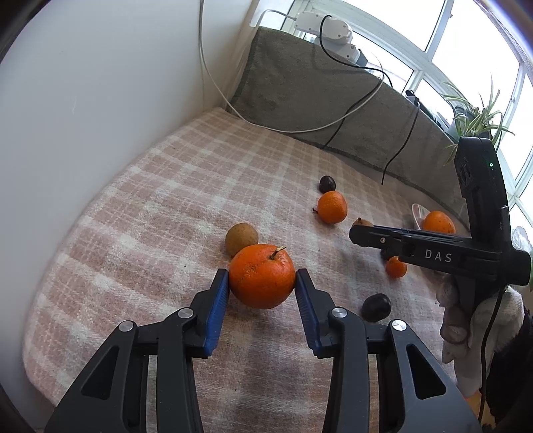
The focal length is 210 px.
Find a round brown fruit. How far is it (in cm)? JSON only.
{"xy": [242, 238], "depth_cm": 15.1}
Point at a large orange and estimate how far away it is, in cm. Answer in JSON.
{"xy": [257, 283], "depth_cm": 10.5}
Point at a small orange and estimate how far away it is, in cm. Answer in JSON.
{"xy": [396, 266], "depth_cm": 19.3}
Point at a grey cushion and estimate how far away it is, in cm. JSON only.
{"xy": [300, 87], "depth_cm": 32.2}
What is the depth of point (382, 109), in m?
0.310
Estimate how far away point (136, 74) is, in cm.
12.4
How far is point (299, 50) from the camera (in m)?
0.269
